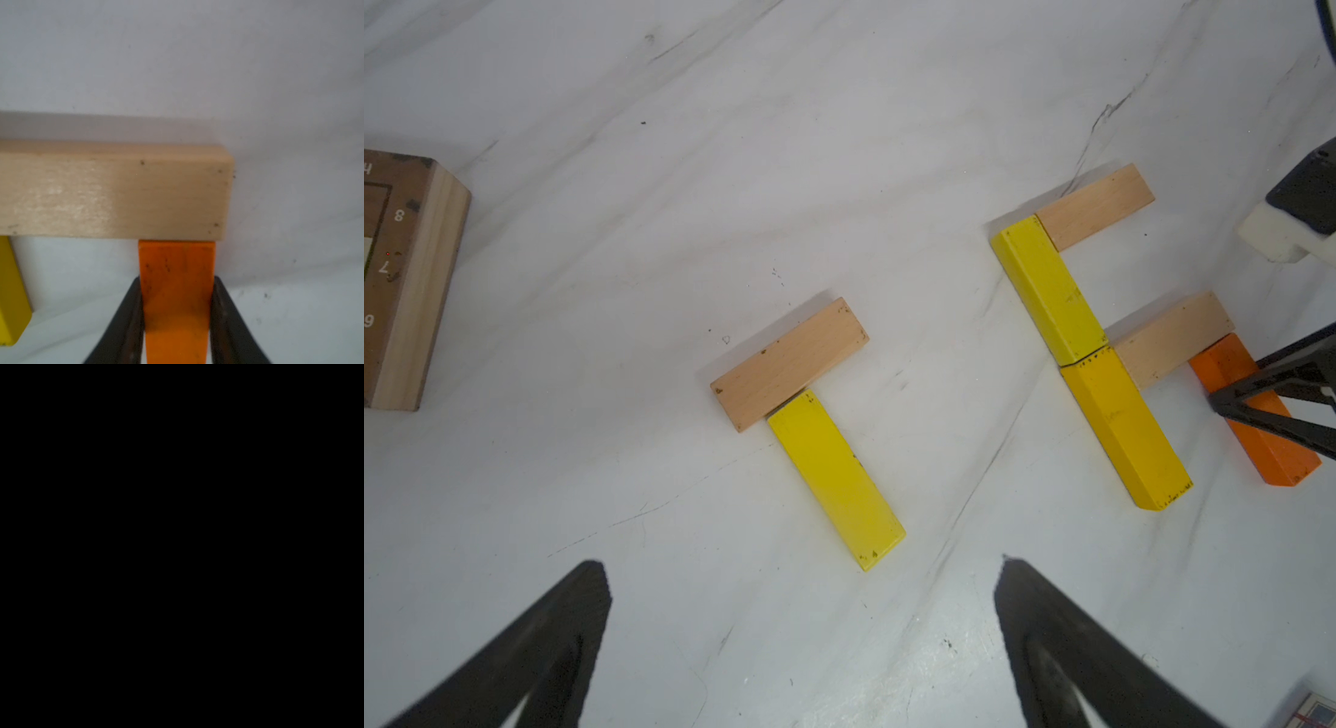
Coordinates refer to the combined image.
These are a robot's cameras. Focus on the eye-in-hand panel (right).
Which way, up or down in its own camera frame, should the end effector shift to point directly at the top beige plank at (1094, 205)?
Up
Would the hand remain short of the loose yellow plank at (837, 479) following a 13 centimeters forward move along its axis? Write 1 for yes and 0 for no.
0
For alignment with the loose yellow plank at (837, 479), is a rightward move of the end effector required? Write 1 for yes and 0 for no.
1
